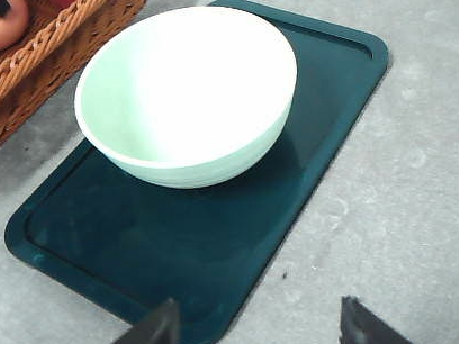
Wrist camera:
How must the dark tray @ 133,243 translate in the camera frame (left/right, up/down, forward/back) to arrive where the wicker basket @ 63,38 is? Left by 5.6 cm / up by 13.7 cm / forward by 3.6 cm
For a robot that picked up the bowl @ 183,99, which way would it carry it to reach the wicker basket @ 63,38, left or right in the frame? Left
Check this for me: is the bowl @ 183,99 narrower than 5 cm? No
